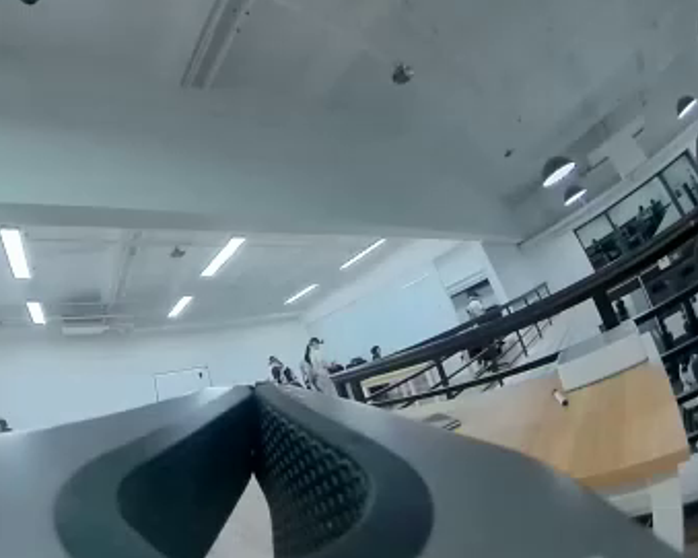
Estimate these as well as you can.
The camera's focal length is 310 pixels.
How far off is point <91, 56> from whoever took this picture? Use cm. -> 146.2 cm
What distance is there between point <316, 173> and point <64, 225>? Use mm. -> 2181 mm
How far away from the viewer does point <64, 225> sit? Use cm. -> 128.1 cm
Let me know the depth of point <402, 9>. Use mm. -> 2537 mm
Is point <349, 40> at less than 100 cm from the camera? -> no
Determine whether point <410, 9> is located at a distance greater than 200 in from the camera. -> no
